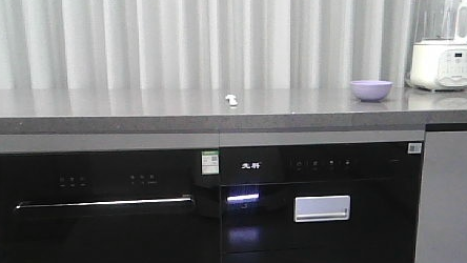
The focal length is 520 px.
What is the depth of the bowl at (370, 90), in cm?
157.4
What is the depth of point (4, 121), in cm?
129.3
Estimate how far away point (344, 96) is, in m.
1.76
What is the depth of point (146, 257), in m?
1.45
